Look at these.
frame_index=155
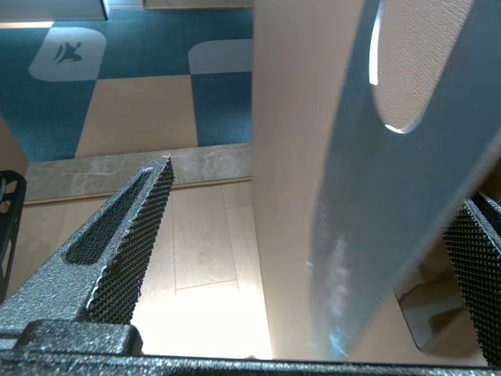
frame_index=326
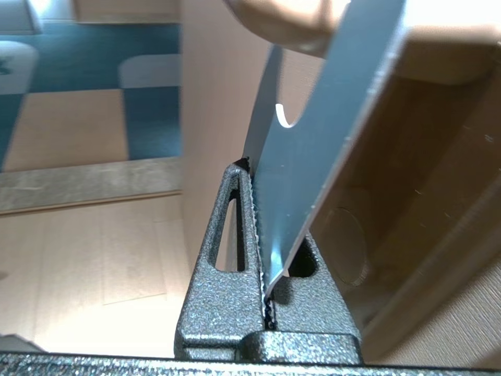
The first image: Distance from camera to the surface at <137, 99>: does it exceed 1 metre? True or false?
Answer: true
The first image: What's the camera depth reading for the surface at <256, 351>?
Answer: Estimated at 0.96 metres.
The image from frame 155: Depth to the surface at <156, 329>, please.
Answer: 1.01 metres or so.
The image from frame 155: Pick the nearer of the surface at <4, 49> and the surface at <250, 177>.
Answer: Going with the surface at <250, 177>.
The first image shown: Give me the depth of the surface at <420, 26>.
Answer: It's 0.17 metres away.
